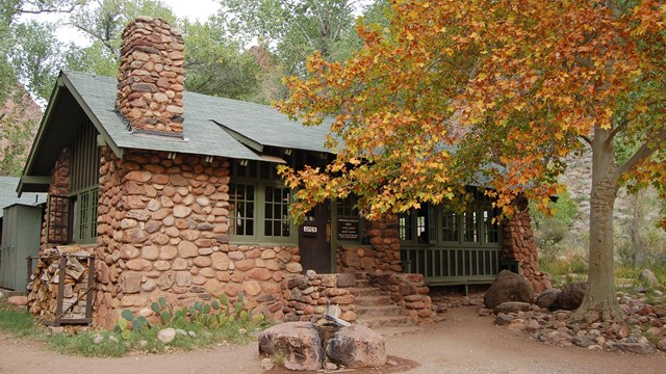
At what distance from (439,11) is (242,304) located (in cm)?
611

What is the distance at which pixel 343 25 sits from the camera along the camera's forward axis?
1255 inches

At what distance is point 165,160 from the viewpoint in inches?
423

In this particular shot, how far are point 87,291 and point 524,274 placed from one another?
11.7 meters

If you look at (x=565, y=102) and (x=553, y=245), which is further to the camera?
(x=553, y=245)

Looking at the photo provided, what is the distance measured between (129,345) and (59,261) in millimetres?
2479

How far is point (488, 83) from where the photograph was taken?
955 cm

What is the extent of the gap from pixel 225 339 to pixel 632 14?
8024mm

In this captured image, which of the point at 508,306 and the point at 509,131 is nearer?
the point at 509,131

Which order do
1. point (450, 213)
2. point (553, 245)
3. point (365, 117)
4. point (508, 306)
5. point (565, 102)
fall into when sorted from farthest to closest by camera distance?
point (553, 245) → point (450, 213) → point (508, 306) → point (365, 117) → point (565, 102)

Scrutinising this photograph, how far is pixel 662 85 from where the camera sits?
1012 centimetres

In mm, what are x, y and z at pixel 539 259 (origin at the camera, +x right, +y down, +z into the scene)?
(8014, 2806, 23812)

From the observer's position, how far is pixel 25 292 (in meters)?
15.6

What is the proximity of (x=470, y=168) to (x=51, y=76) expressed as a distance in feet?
88.7

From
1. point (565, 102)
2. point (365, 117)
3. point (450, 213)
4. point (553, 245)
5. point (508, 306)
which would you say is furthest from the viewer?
point (553, 245)

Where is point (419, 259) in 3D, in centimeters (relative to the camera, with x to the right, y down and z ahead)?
(214, 178, 1512)

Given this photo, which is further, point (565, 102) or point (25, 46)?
point (25, 46)

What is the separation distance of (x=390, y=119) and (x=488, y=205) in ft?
27.1

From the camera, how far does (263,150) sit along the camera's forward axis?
38.8ft

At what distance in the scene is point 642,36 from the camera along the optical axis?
10008 mm

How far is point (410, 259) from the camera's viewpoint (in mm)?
14898

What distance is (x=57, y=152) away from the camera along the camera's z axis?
1462 centimetres

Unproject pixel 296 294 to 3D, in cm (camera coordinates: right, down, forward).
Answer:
(-68, 199, 1133)
